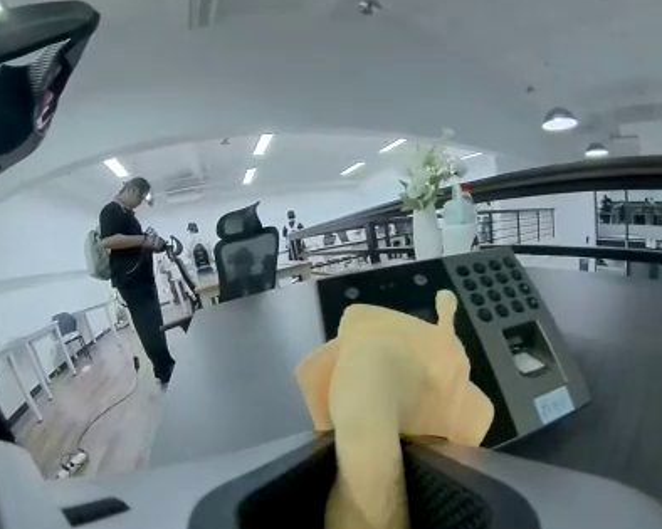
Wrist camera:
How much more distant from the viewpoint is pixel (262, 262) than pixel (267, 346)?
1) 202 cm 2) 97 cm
2
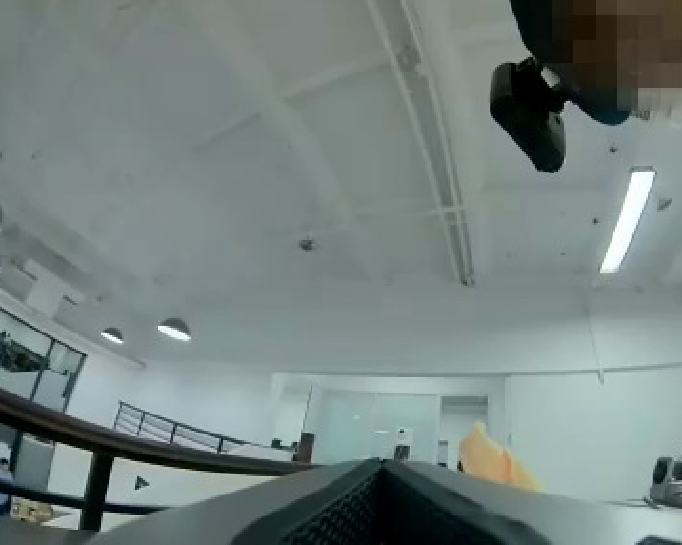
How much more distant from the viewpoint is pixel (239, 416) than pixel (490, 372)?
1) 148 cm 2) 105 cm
1
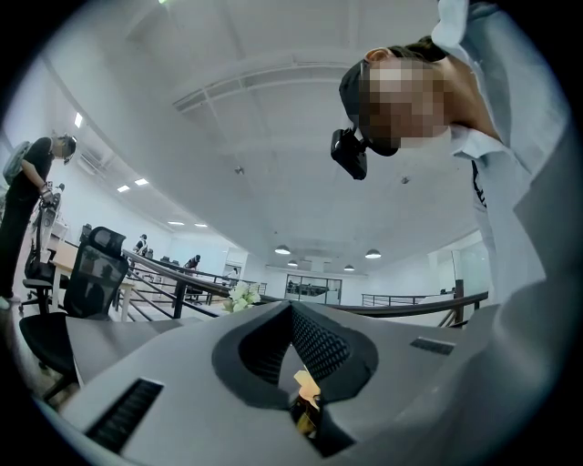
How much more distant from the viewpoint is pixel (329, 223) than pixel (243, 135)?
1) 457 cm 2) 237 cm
2
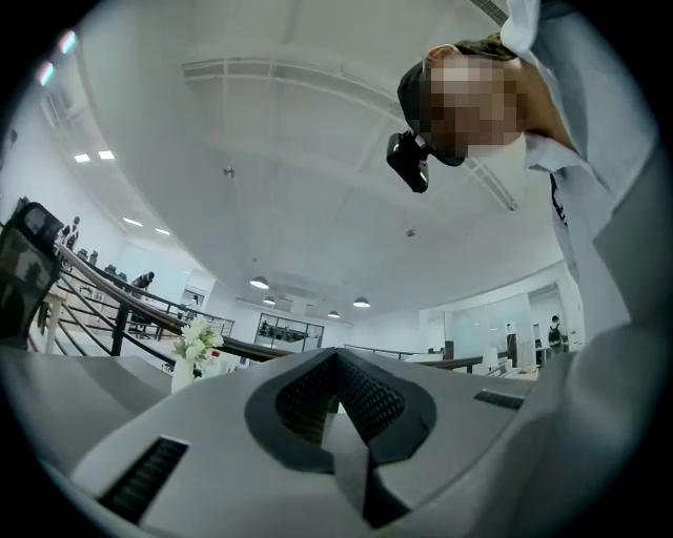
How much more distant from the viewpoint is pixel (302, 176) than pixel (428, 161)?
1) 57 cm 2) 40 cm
1
